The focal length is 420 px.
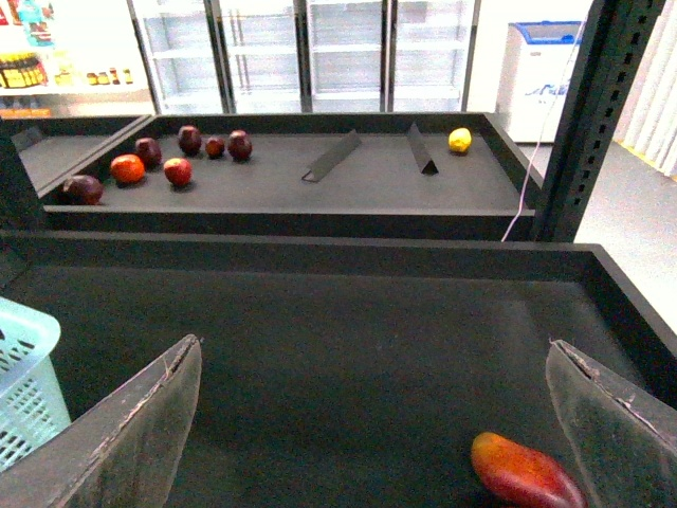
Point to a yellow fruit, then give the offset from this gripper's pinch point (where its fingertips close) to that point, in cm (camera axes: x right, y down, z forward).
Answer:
(459, 141), offset (37.1, -39.1, 121.3)

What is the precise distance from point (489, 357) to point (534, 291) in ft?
0.64

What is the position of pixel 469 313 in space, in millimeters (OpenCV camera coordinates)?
(221, 93, 712)

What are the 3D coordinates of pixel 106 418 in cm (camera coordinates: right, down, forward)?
(-3.9, 2.7, 7.1)

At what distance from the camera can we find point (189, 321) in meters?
0.71

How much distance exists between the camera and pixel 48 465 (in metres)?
0.06

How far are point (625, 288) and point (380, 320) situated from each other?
1.277 feet

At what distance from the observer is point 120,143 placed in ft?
4.15

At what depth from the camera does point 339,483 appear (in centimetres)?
47.7

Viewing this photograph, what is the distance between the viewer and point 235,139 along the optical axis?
50.88 inches

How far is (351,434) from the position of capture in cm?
52.8

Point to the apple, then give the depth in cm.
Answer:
(519, 470), 44.1 cm

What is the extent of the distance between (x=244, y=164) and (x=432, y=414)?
3.237ft

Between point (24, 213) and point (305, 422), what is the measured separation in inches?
29.35

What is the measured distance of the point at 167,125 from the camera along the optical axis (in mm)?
1512

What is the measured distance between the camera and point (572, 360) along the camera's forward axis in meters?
0.09

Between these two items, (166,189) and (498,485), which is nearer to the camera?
(498,485)

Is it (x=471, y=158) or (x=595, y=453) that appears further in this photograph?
(x=471, y=158)

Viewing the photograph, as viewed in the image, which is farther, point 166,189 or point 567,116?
point 166,189
